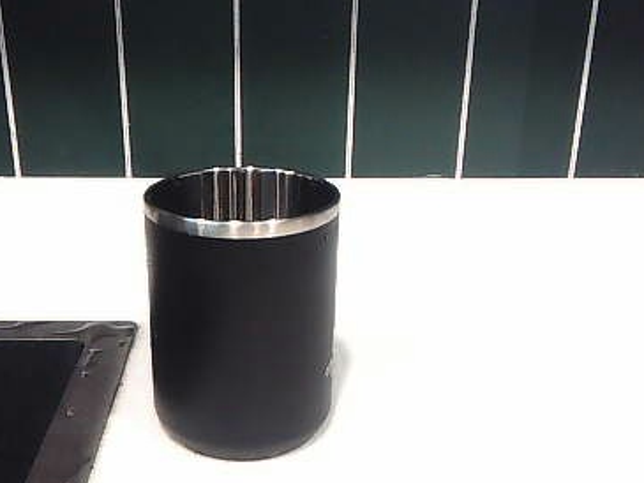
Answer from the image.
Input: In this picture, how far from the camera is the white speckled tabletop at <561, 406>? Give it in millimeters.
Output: Close to 400 mm.
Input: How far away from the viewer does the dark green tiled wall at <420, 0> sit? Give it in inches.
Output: Looks like 21.0 in.
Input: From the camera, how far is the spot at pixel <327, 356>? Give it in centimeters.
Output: Its depth is about 35.7 cm.
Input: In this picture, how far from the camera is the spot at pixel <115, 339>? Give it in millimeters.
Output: 438 mm, roughly.
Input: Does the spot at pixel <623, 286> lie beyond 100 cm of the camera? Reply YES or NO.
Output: NO
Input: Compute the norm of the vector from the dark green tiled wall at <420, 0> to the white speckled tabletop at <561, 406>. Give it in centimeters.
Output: That's roughly 27.6 cm.
